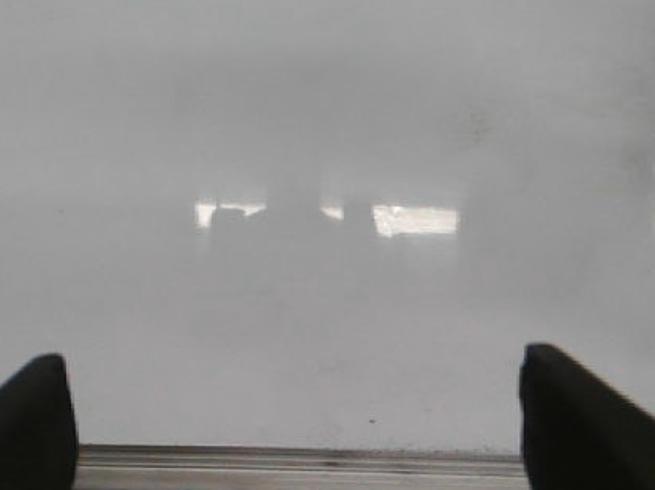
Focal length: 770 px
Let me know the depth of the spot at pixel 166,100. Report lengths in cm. Roughly 29.3 cm.
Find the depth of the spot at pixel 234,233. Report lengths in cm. Roughly 30.0 cm.
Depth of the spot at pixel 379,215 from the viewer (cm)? Looks like 30.2 cm.
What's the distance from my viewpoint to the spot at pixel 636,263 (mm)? I'd estimate 307 mm.
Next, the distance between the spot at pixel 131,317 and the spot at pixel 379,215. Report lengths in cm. They're about 10.5 cm apart.
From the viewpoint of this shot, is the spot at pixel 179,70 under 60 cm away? yes
